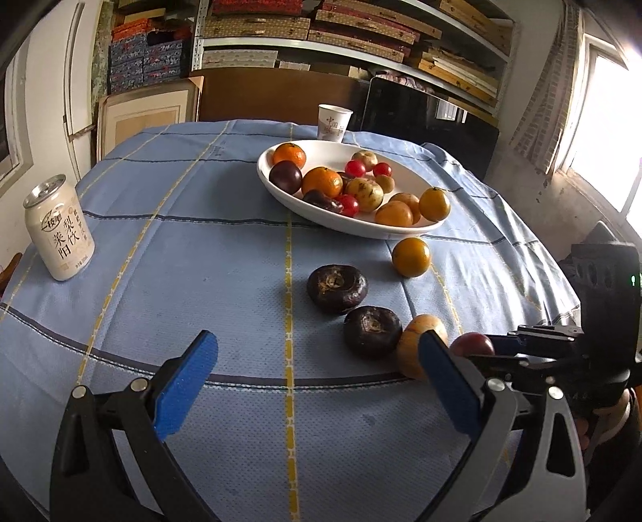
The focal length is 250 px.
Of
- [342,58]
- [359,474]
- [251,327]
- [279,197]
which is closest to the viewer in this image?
[359,474]

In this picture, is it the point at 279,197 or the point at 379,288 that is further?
the point at 279,197

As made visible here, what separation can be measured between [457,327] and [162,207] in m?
0.34

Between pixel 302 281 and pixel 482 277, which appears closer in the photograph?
pixel 302 281

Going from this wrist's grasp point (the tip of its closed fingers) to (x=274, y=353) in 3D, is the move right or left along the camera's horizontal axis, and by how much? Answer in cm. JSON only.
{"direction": "left", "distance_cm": 2.9}

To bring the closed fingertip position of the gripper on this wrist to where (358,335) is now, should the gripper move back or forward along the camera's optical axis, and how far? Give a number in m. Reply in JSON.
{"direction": "forward", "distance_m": 0.028}

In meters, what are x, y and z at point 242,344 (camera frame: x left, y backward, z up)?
(0.051, -0.158, -0.054)

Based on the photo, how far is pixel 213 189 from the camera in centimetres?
28.5

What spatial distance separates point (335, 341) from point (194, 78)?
4.410ft

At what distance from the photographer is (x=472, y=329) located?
0.660 feet

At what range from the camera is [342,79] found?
1017 mm

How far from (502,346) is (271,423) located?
18.6cm

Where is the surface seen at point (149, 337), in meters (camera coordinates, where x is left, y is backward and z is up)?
(0.121, -0.142, -0.052)

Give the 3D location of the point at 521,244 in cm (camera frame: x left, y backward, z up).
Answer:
(-37.9, -34.3, 3.8)

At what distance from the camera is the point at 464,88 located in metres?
1.01

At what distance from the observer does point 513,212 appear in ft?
1.37

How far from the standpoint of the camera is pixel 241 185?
30.1cm

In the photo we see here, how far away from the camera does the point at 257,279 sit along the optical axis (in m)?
0.20

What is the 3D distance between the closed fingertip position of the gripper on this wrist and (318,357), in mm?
43

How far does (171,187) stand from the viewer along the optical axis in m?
0.28

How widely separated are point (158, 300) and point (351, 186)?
0.23 meters

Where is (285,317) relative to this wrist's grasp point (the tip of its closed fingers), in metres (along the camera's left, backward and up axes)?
(0.024, -0.049, -0.004)

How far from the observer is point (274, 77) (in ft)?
3.17

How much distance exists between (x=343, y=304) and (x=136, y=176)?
1.164ft

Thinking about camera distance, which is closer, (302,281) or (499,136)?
(302,281)

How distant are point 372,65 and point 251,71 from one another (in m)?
0.68

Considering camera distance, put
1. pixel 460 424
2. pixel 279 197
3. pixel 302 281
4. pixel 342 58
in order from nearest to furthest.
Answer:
pixel 460 424 → pixel 302 281 → pixel 279 197 → pixel 342 58
